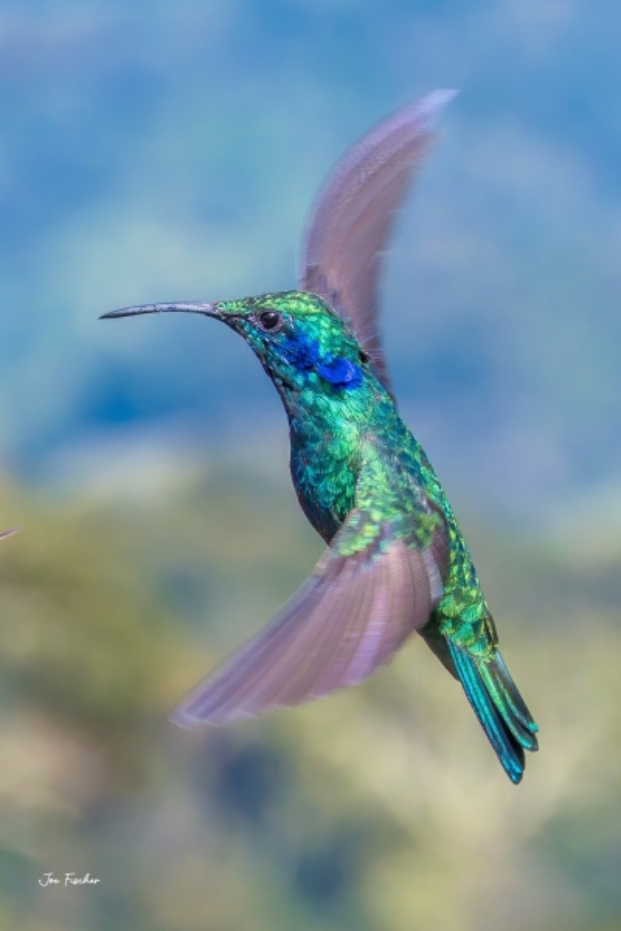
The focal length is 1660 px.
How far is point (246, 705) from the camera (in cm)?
23.3
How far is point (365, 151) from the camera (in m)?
0.342
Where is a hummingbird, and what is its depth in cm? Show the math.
Pixel: (356, 472)
Edges: (337, 165), (370, 672)
Span in the image = √((370 − 337)² + (672 − 165)²) = 508 px
Actual span ≈ 9.1 cm
Depth = focal length × actual span / span in the image = 1660 × 9.1 / 508 = 29.7 cm
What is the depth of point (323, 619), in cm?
25.7
